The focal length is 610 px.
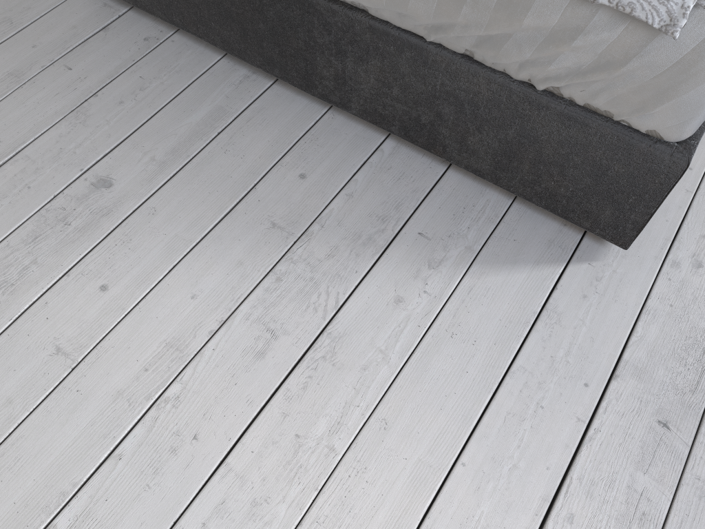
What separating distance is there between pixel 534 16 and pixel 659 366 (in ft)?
2.33

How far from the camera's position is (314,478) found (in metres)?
1.07

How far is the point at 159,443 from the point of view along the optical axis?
1098 millimetres

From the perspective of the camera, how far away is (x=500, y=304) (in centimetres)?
127

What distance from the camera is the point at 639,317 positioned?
1261mm

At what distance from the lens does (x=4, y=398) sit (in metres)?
1.14

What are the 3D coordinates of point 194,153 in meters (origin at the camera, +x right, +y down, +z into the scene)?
(-0.38, -0.26, 1.47)

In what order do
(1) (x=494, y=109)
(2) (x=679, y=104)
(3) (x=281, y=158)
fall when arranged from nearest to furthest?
1. (2) (x=679, y=104)
2. (1) (x=494, y=109)
3. (3) (x=281, y=158)

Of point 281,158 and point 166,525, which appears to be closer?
point 166,525

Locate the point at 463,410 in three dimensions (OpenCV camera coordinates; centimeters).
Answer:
(21, 28, 115)

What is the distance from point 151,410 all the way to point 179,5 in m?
1.04

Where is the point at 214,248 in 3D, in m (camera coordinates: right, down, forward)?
(-0.30, -0.03, 1.33)

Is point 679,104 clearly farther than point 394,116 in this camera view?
No

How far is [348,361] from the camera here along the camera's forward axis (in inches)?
46.8

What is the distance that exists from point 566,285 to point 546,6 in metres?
0.57

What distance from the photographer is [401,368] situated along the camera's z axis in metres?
1.20

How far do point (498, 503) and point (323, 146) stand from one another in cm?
89

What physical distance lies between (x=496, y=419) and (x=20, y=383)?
90 cm

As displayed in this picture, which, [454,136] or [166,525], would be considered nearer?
[166,525]

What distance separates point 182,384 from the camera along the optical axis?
45.6 inches

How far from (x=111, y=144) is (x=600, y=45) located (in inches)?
43.3

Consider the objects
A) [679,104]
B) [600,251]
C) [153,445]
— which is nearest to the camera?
[679,104]

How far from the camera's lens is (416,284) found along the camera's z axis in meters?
1.29
